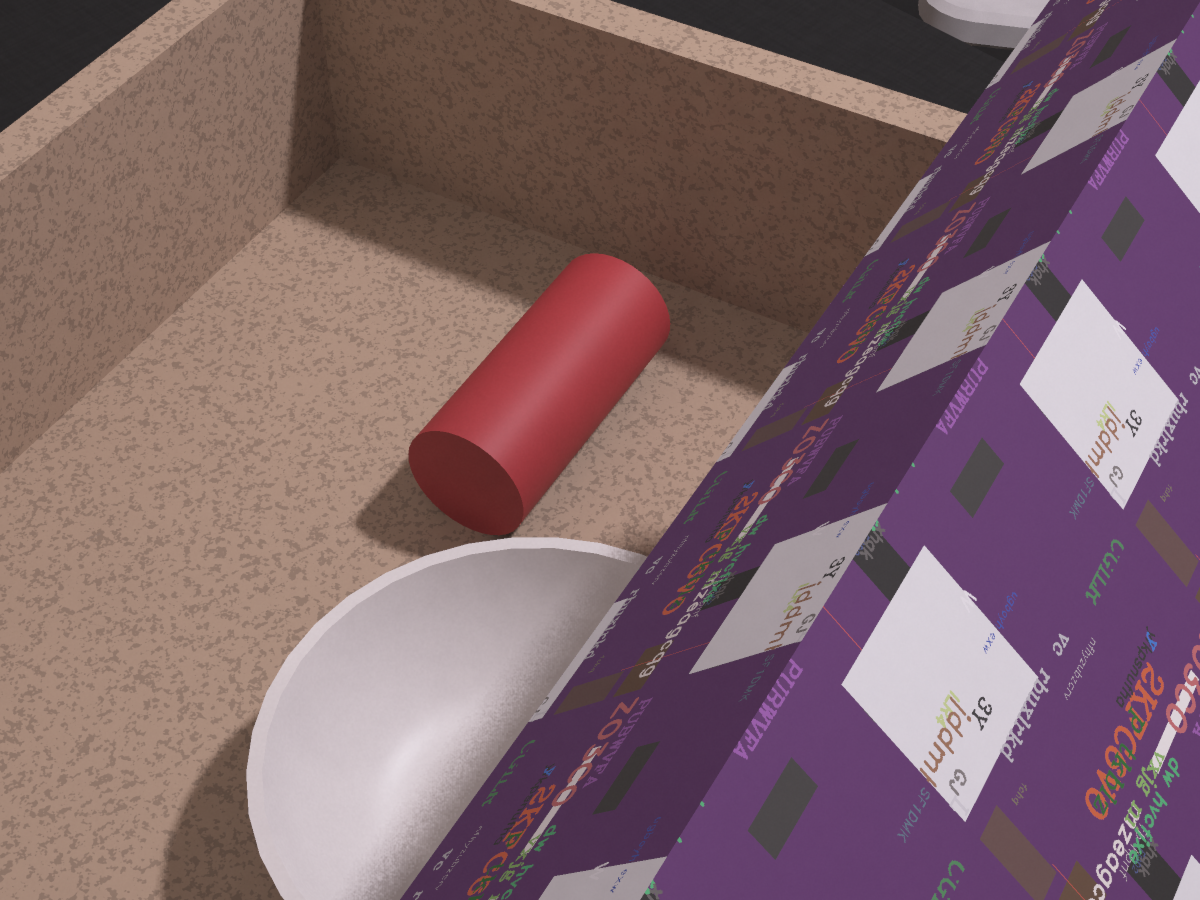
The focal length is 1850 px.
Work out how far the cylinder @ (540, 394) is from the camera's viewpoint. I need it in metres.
about 0.422 m
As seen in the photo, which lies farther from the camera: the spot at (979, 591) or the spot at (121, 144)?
the spot at (121, 144)
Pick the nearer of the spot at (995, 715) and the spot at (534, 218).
the spot at (995, 715)
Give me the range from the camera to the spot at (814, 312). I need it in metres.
about 0.473 m
